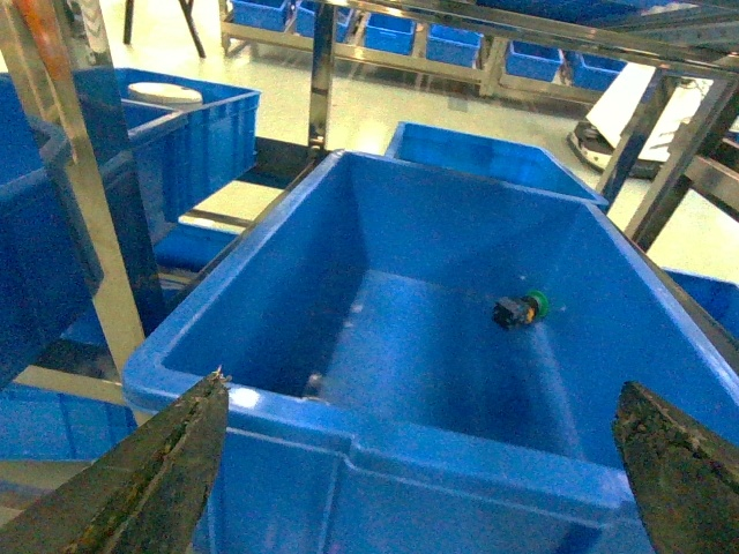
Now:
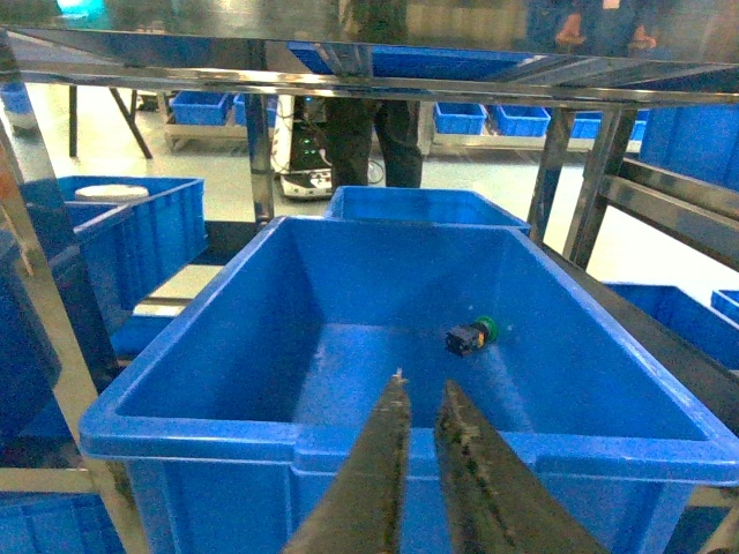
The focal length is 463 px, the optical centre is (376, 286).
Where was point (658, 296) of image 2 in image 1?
[713, 291]
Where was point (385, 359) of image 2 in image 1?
[428, 320]
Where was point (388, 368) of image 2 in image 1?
[431, 331]
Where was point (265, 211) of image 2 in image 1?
[318, 135]
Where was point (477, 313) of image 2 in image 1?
[528, 285]
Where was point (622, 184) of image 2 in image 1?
[712, 166]
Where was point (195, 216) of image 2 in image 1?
[247, 131]
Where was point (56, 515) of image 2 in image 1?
[86, 407]
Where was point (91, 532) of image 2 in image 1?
[119, 427]
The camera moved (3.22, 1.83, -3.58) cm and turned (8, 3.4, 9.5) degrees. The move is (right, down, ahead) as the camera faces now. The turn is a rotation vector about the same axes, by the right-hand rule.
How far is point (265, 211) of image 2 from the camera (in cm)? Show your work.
Match in image 1: (318, 135)
Lens distortion: small
With the camera's turn undone = (318, 135) rotated by (-8, -3.4, -9.5) degrees = (274, 216)
Disparity in x = 274 - 265 = 9 px, too small to triangulate
Depth: about 108.2 cm
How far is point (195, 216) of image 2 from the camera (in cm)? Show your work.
Match in image 1: (247, 131)
Lens distortion: small
With the camera's turn undone = (247, 131) rotated by (-8, -3.4, -9.5) degrees = (203, 223)
Disparity in x = 203 - 195 = 8 px, too small to triangulate
Depth: about 103.0 cm
